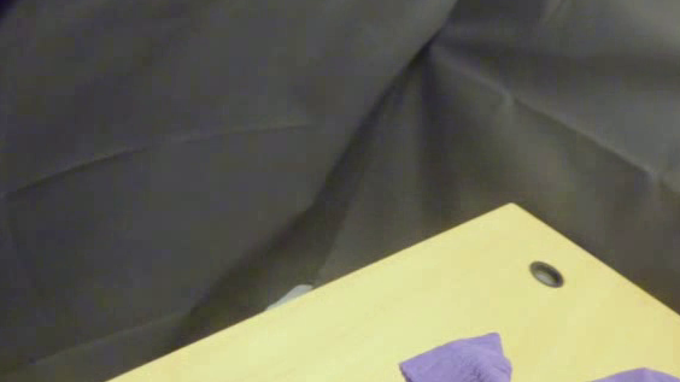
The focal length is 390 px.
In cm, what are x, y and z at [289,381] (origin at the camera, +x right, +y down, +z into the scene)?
(-5.4, 16.8, 28.2)

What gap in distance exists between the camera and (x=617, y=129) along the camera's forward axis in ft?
1.810

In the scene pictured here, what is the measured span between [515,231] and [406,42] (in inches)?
23.93

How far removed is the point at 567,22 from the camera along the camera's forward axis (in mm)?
623

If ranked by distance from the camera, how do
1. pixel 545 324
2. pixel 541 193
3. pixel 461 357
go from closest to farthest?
pixel 461 357
pixel 545 324
pixel 541 193

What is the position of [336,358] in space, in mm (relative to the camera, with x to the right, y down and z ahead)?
(-12, 162, 311)

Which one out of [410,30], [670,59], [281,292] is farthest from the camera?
[281,292]

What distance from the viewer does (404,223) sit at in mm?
1045

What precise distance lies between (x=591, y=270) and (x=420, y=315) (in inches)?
13.62

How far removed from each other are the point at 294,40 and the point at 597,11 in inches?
23.59

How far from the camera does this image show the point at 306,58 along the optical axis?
2.561ft

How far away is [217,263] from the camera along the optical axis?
89.6 cm

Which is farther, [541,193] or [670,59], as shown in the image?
[541,193]

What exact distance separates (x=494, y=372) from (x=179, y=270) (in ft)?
2.711

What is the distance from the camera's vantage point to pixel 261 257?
100.4 cm

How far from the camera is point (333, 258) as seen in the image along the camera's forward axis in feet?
4.279

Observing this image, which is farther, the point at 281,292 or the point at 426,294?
the point at 281,292

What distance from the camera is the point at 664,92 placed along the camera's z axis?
0.473m

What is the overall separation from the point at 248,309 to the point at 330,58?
0.758 metres

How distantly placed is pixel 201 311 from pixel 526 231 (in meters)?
0.804

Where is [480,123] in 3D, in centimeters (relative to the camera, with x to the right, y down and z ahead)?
(30.1, -17.7, 81.0)

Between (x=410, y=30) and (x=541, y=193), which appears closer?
(x=541, y=193)

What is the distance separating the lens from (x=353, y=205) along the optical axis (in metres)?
1.193
